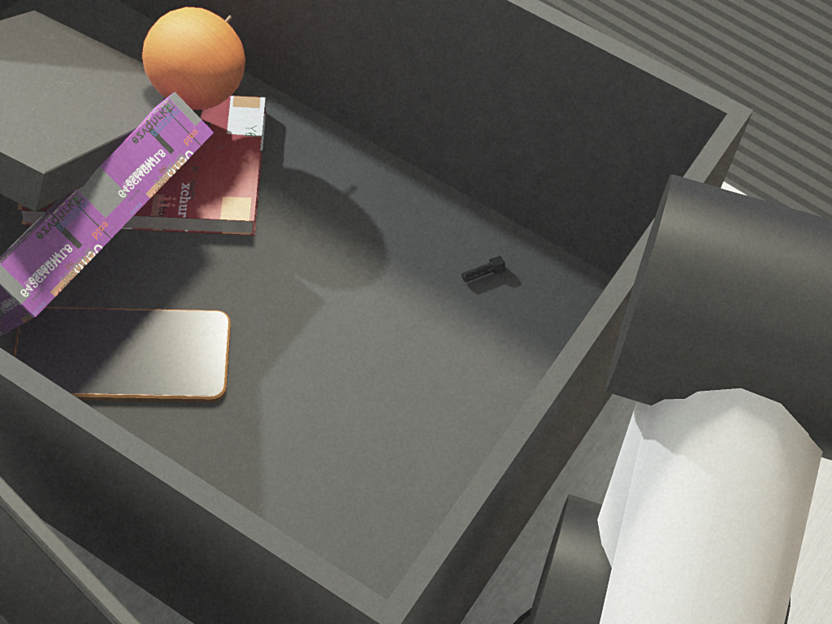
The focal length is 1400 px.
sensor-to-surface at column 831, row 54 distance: 219 cm
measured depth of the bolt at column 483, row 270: 104 cm
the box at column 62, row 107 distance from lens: 96 cm
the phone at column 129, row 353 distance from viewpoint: 98 cm
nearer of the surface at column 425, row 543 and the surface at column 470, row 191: the surface at column 425, row 543
